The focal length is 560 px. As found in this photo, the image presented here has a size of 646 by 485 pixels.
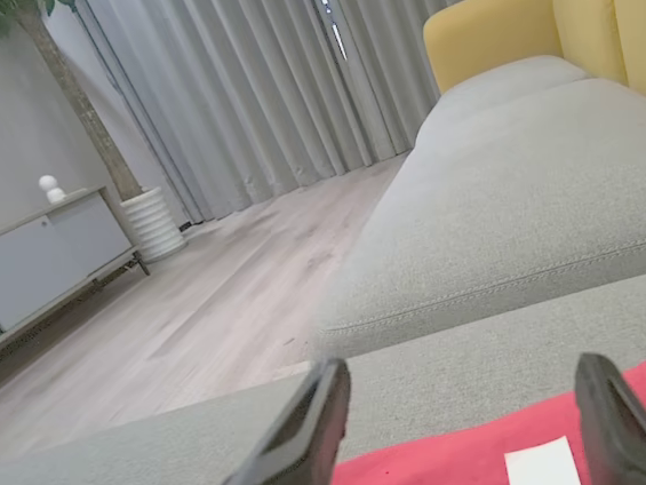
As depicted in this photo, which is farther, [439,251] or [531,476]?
[439,251]

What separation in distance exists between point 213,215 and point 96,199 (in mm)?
1207

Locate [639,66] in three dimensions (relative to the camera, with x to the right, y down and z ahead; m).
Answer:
(0.682, -0.391, 1.171)

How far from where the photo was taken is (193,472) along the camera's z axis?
354mm

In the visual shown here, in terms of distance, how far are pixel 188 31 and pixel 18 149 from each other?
1239 mm

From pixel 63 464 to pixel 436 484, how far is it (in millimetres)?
361

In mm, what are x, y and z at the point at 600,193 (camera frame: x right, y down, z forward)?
(293, -56, 569)

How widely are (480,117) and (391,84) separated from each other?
7.881 ft

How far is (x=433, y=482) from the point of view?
22.8 centimetres

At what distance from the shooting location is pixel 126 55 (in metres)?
4.01

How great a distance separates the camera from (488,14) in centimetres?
252.7

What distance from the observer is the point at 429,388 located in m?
0.33

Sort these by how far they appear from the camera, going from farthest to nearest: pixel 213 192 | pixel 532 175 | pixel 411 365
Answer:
pixel 213 192, pixel 532 175, pixel 411 365

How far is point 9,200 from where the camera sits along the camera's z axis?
3.08 metres

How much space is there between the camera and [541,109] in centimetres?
112.2

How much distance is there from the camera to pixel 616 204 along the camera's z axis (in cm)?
54.2

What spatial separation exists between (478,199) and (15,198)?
2907 mm

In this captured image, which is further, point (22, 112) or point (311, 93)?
point (311, 93)

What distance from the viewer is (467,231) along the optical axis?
630 mm

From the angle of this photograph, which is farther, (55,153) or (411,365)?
(55,153)

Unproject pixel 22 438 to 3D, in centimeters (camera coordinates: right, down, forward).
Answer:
(-83.7, 55.8, 173.0)

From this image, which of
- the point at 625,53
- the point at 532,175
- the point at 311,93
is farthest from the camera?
the point at 311,93

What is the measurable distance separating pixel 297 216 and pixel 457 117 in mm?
1590
